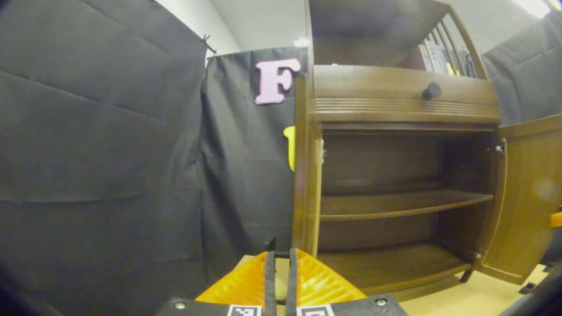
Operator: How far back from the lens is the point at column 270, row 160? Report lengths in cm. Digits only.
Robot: 60.8
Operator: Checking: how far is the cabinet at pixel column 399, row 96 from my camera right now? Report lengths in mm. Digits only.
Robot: 188
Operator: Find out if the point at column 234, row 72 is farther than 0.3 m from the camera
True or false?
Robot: True.
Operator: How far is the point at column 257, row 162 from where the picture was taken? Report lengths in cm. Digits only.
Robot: 61.1
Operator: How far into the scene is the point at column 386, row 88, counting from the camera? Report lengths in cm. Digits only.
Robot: 19.1
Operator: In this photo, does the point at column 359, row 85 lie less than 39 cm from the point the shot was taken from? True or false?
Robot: True.
